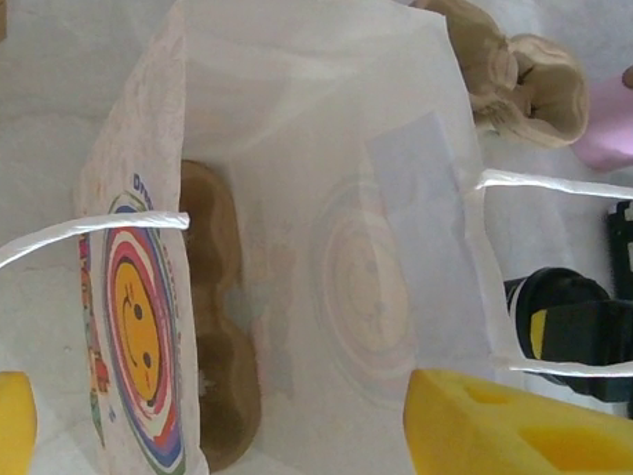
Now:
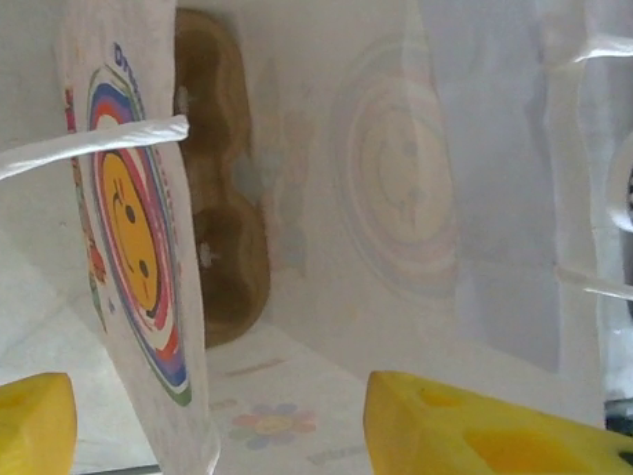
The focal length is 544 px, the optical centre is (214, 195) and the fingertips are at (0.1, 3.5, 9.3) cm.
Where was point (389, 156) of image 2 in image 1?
[356, 276]
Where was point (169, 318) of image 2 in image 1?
[168, 397]
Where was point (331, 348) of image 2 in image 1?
[317, 466]
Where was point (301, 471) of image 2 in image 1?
out of view
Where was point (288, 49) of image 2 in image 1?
[272, 192]
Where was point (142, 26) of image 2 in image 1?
[158, 157]
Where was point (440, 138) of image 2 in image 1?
[393, 256]
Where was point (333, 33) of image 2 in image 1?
[306, 178]
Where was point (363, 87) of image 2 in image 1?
[332, 220]
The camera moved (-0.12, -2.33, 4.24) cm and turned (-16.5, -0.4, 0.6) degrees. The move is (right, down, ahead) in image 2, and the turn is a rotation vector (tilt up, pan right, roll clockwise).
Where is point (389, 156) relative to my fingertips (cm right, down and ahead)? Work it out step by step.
In image 1: (356, 276)
Lens distortion: small
Corrected for the turn = (356, 276) rotated by (16.5, 0.4, -0.6) degrees = (360, 117)
Shift in y = 117 - 156 = -39 px
Pixels from centre = 117 - 195 = -78 px
Depth = (focal length * move down - pixels from centre * move ahead) / shift = (544 * (-2.33) - (-78) * 4.24) / (-39) = (-1267.52 - (-330.72)) / (-39) = -936.8 / (-39) = 24.0 cm
Right of the camera = (x - centre x) * depth / focal length = (389 - 214) * 24.0 / 544 = 7.7 cm
Down from the camera = (y - centre y) * depth / focal length = (156 - 195) * 24.0 / 544 = -1.7 cm
Offset = (right, down, depth) - fingertips = (7.7, -1.7, 24.0) - (0.1, 3.5, 9.3) = (7.6, -5.2, 14.7) cm
Is that point where the fingertips would close? no
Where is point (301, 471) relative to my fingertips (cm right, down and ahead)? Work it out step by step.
In image 1: out of view, so can't triangulate
Depth: about 21.1 cm
Right of the camera = (x - centre x) * depth / focal length = (301 - 214) * 21.1 / 544 = 3.4 cm
Down from the camera = (y - centre y) * depth / focal length = (471 - 195) * 21.1 / 544 = 10.7 cm
Offset = (right, down, depth) - fingertips = (3.4, 10.7, 21.1) - (0.1, 3.5, 9.3) = (3.3, 7.2, 11.8) cm
Is that point where the fingertips would close? no
